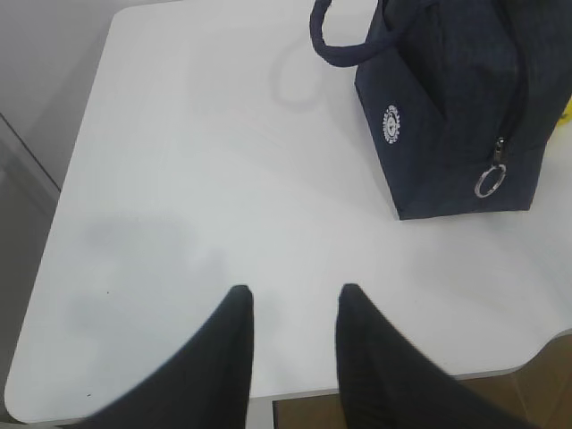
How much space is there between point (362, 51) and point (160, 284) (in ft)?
0.861

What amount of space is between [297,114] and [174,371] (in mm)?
463

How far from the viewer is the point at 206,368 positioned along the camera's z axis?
7.8cm

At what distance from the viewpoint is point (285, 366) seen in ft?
1.127

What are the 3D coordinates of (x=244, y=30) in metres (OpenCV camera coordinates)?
(-0.060, -0.244, 0.637)

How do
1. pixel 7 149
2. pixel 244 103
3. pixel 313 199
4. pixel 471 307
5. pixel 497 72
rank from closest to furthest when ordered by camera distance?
pixel 497 72 → pixel 471 307 → pixel 313 199 → pixel 244 103 → pixel 7 149

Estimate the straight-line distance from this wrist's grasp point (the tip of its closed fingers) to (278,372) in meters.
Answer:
0.243

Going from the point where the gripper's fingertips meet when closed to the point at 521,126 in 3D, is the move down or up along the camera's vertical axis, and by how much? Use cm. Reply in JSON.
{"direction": "up", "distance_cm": 8.8}

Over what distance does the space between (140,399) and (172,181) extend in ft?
1.370

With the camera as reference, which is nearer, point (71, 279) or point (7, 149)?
point (71, 279)

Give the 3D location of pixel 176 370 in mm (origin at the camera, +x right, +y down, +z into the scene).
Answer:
(-19, 30, 78)

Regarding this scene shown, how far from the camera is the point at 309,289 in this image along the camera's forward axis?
38.2 centimetres

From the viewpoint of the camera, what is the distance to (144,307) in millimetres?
384

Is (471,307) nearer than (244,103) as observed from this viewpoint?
Yes

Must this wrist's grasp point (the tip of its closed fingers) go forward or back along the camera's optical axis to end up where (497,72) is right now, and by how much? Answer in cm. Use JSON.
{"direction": "forward", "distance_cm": 17.1}

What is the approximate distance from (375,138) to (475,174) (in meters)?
0.127

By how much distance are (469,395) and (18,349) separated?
404mm

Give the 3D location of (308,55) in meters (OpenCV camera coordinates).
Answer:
(0.031, -0.193, 0.590)

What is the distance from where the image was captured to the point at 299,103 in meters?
0.532

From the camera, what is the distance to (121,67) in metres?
0.607

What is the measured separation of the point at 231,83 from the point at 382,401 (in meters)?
0.534

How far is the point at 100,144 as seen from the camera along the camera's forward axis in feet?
1.695

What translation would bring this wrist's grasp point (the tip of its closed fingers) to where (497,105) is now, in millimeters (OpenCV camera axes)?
(143, -100, 185)

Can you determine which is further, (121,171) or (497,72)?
(121,171)

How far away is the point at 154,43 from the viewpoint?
636 mm

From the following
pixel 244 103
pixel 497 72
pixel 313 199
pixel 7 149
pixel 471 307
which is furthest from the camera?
pixel 7 149

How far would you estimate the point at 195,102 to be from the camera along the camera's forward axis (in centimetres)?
54.9
